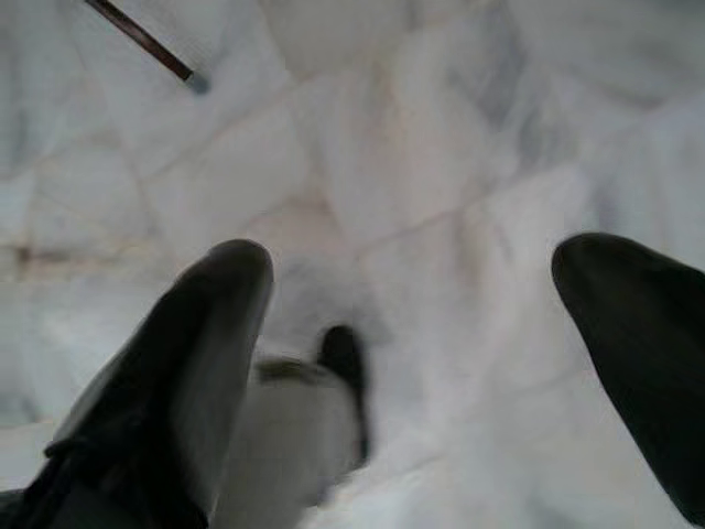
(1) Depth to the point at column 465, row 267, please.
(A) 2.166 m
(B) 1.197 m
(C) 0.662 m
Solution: C
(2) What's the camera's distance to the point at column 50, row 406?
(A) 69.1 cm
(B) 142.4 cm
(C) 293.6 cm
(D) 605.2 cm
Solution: A
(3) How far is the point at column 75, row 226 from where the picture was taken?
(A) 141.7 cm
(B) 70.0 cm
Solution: B
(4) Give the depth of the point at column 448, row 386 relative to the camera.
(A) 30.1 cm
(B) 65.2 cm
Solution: B
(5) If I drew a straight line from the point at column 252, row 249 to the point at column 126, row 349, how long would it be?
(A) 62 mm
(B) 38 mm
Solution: B
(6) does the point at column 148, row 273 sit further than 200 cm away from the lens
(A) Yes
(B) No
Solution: B
